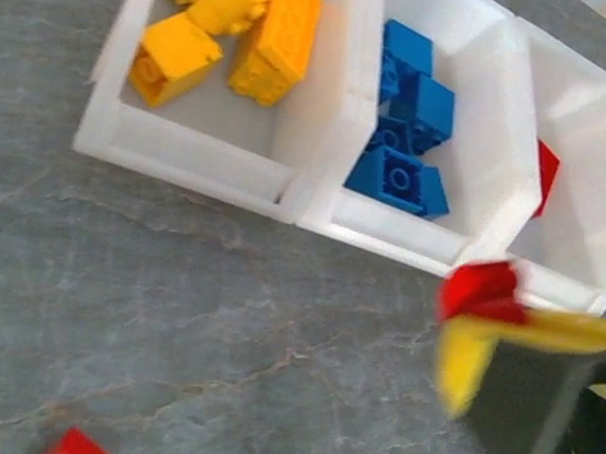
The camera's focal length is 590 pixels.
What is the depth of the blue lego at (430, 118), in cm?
40.7
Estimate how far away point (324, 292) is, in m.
0.346
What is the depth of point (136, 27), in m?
0.252
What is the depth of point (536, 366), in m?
0.192
